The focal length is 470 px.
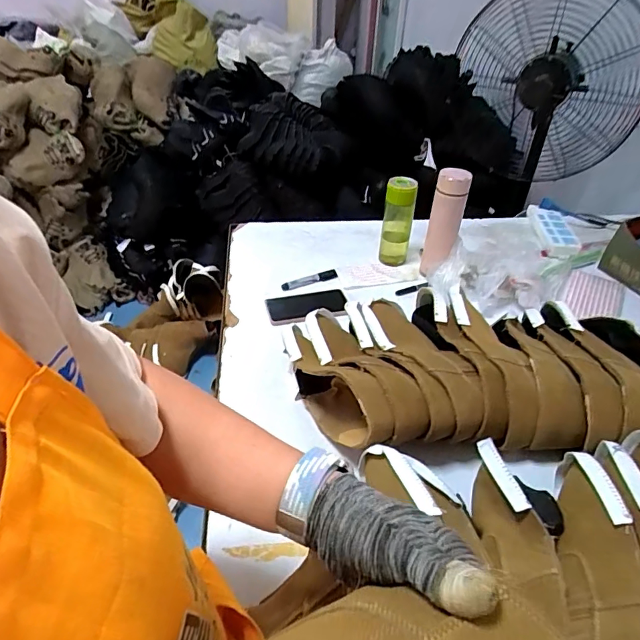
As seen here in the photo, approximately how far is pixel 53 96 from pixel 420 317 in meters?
1.871

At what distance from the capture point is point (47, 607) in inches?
6.59

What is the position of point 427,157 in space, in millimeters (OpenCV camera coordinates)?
(507, -765, 2221)

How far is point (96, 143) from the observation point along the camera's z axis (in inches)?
86.40

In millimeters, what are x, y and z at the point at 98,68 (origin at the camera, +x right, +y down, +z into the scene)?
(-1037, -1174, 2229)

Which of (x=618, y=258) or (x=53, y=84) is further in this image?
(x=53, y=84)

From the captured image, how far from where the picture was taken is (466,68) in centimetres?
193.6

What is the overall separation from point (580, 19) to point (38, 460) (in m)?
1.878

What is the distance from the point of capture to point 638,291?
106.1 cm

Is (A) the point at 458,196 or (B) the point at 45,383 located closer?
(B) the point at 45,383

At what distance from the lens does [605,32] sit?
1.345 metres

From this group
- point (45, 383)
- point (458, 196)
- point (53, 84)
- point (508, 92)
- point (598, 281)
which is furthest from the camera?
point (53, 84)

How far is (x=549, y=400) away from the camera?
668mm

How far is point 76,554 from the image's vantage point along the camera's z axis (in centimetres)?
18.5

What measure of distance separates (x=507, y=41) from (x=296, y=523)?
5.768ft

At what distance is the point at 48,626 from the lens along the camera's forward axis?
16.6cm

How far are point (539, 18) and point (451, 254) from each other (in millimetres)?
980

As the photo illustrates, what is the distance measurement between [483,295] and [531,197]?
3.280 ft

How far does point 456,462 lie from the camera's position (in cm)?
67.1

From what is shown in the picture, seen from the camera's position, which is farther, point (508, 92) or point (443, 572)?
point (508, 92)

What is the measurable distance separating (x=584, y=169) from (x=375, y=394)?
138.7cm

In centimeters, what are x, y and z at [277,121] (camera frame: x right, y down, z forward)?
(-18.5, -86.9, 207.6)

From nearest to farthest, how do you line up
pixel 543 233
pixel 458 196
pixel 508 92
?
pixel 458 196 < pixel 543 233 < pixel 508 92
